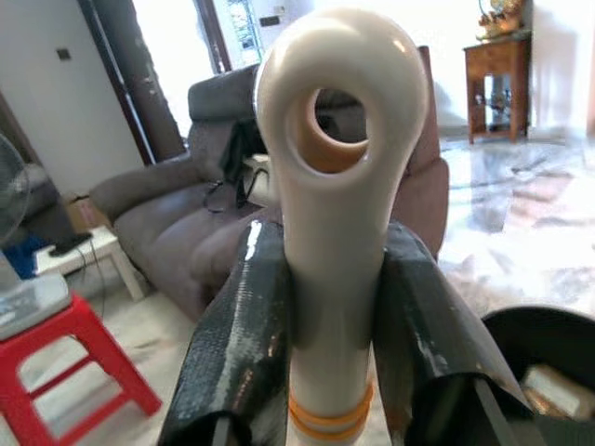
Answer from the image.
Give the depth of the spot at pixel (323, 419) relative to the camera.
A) 27.9 centimetres
B) 16.4 centimetres
C) 5.6 centimetres
D) 9.6 centimetres
D) 9.6 centimetres
Figure out the depth difference between the spot at pixel (109, 367) and the closer spot at pixel (386, 184)
A) 176.3 centimetres
B) 96.3 centimetres
B) 96.3 centimetres
The spot at pixel (566, 377): less than 160 centimetres from camera?
A) Yes
B) No
A) Yes
Taking 3 centimetres as the threshold, is the spot at pixel (372, 258) beyond it from the camera?
A) Yes
B) No
A) Yes
